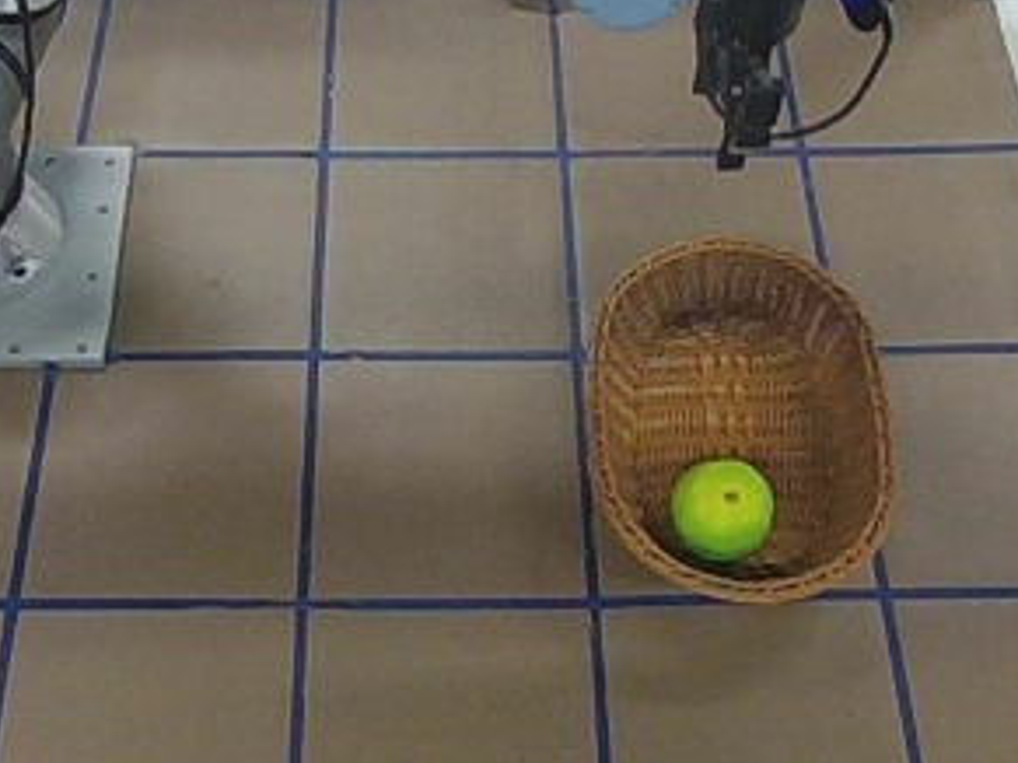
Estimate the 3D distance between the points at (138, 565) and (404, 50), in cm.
62.7
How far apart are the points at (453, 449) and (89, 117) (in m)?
0.537
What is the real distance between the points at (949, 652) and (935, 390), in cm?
24.8
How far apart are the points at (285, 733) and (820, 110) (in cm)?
81.9
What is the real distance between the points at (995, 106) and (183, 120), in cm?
83.1
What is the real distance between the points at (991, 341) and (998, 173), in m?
0.204
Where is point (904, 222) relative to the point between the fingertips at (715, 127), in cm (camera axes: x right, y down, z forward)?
22.3, 5.1, 18.2
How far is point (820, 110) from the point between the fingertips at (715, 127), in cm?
30.4
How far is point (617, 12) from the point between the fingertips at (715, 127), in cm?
30.7
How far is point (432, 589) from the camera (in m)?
1.068
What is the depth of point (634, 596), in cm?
106.1
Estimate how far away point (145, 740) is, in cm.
100.7
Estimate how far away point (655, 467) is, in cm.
110.4
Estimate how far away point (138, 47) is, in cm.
136.9
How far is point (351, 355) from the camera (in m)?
1.182
